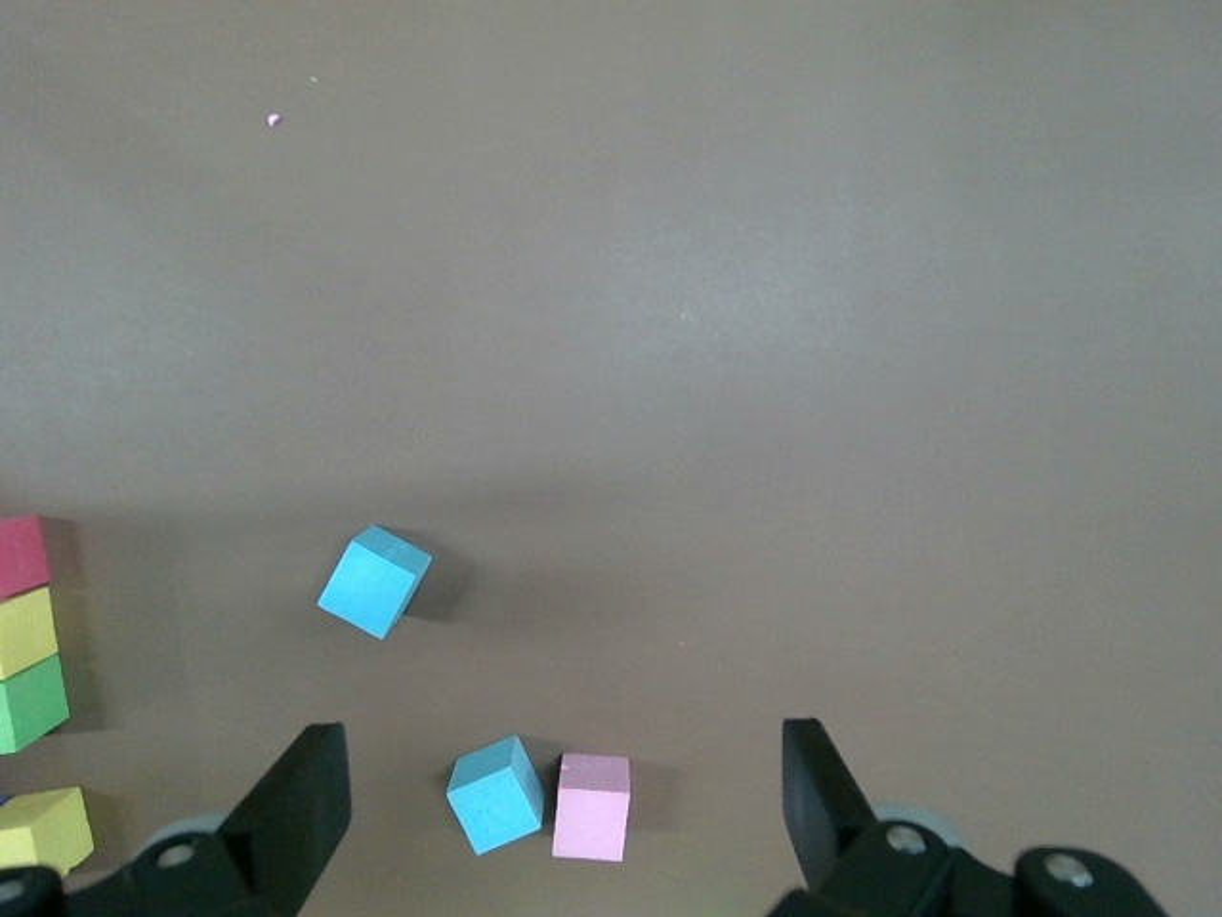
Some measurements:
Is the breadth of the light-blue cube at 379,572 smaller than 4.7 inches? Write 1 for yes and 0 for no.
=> 1
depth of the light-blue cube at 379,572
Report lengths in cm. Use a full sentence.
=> From the viewpoint of this photo, the light-blue cube at 379,572 is 57.9 centimeters away.
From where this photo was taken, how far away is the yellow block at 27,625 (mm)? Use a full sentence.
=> The z-distance from the camera to the yellow block at 27,625 is 607 millimeters.
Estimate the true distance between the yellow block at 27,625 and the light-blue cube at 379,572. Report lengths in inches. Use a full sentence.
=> The estimated distance from the light-blue cube at 379,572 to the yellow block at 27,625 is 12.1 inches.
